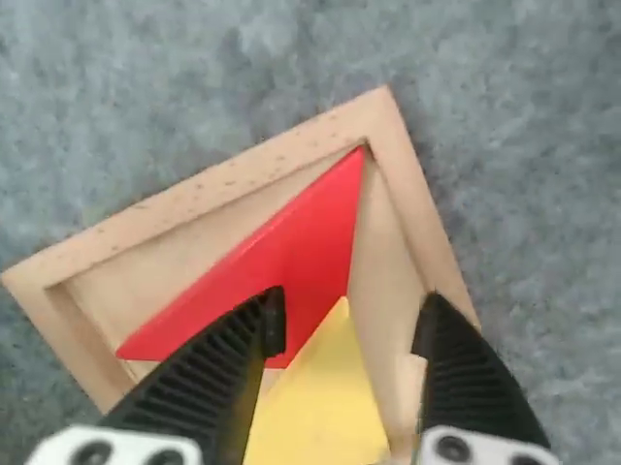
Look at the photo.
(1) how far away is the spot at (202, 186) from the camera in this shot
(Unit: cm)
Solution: Depth: 13.4 centimetres.
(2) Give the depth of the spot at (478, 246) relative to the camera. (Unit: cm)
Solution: The spot at (478, 246) sits about 14.5 centimetres away.
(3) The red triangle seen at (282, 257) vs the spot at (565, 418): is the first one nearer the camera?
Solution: Yes.
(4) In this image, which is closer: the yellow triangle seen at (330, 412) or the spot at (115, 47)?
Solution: The spot at (115, 47) is closer to the camera.
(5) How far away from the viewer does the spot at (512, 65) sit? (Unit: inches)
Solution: I'd say 5.0 inches.
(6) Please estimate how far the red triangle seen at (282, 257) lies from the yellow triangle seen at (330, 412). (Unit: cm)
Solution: It's about 6.3 centimetres.
